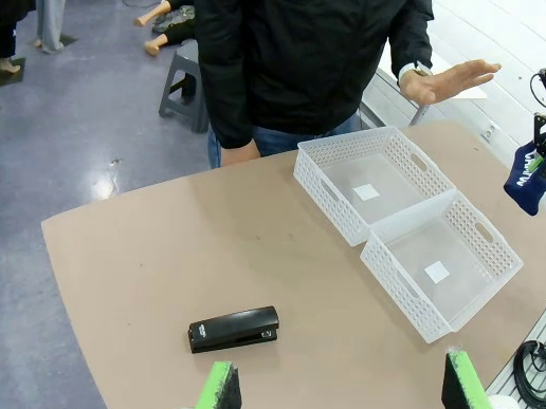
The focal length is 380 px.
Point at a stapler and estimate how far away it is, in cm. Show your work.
Location: (234, 329)
Endpoints: (188, 338), (279, 322)
Size in the image = sqrt((279 - 188)**2 + (338 - 322)**2) = 92 px
True size ~ 11.7 cm
Distance = focal length * true size / size in the image = 380 * 11.7 / 92 = 48.3 cm
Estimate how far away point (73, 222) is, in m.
0.501
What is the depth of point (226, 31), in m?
0.561
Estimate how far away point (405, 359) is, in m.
0.578
